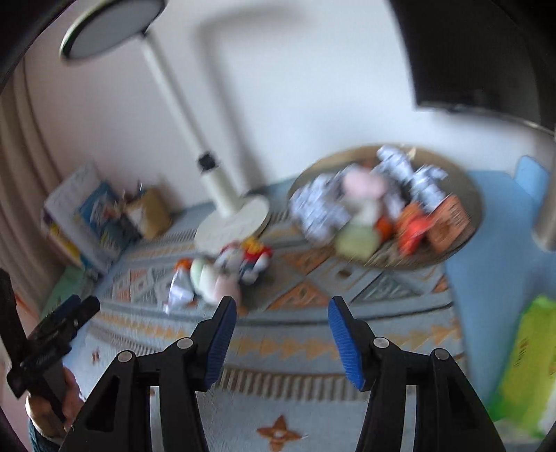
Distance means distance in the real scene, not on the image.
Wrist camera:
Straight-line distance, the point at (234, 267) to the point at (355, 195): 7.3 in.
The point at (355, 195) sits 10.0 in from the camera.
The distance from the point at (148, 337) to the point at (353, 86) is 22.3 in.
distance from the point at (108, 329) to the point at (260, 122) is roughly 21.8 in
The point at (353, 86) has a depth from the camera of 11.0 in.
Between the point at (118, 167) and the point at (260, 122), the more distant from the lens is the point at (118, 167).
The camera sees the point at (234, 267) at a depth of 11.4 in.
